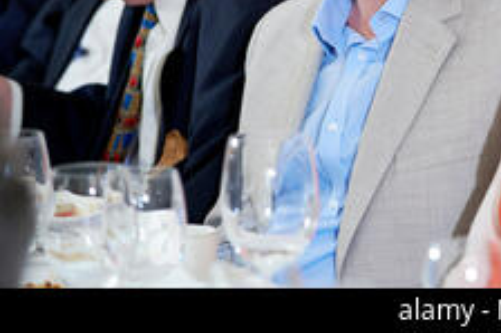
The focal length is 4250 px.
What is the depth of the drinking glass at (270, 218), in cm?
370.0
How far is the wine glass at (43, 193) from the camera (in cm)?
382.3
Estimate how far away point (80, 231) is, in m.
3.813
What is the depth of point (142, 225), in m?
3.740
